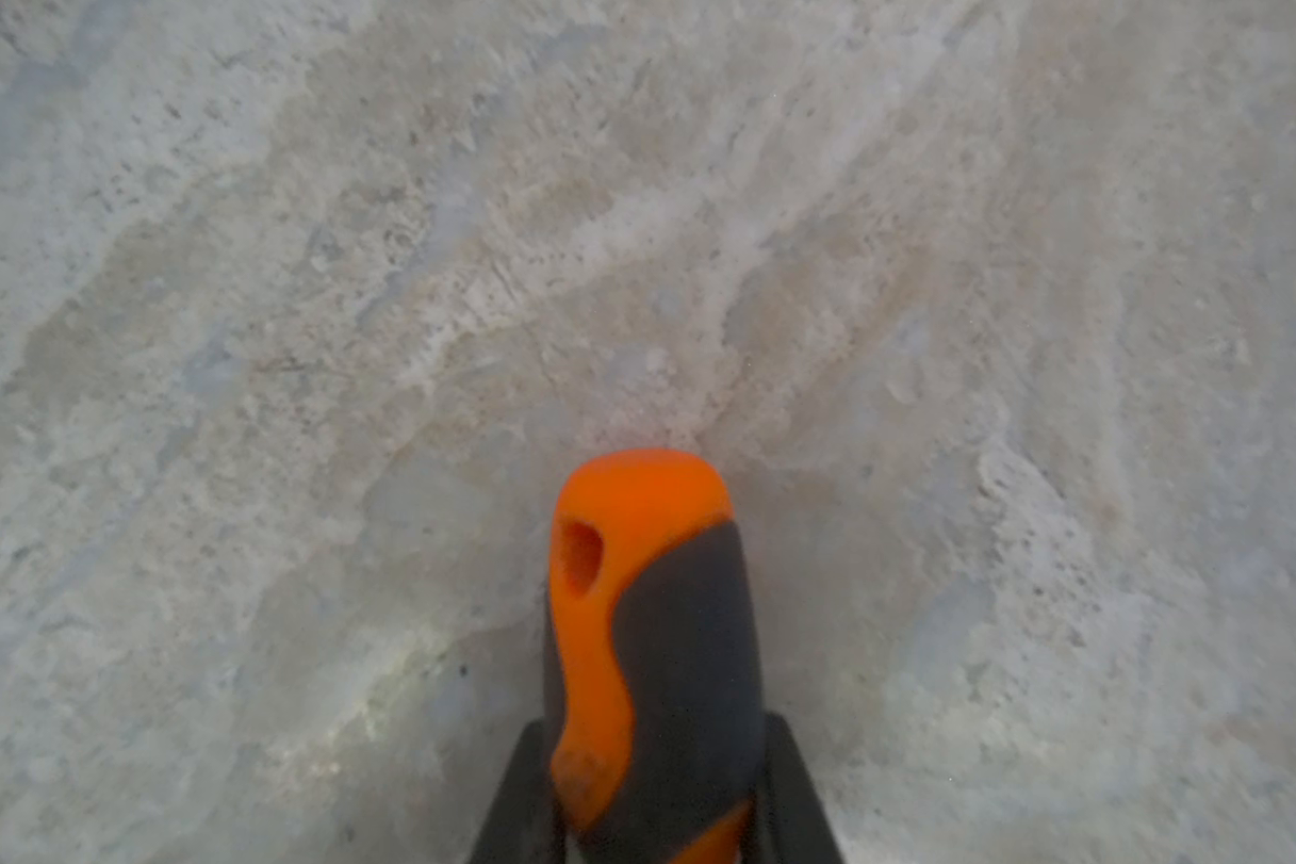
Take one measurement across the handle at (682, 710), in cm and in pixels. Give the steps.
True size: about 2.4 cm
Opposite edges: (545, 710), (761, 710)
Size in pixels = 761 - 545 = 216 px
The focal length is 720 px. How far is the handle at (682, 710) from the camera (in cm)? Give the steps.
Distance = focal length * true size / size in pixels = 720 * 2.4 / 216 = 8.0 cm
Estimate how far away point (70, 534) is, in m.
0.098
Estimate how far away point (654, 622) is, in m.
0.073
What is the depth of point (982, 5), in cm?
9.9
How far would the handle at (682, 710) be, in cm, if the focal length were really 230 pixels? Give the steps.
Distance = focal length * true size / size in pixels = 230 * 2.4 / 216 = 2.6 cm
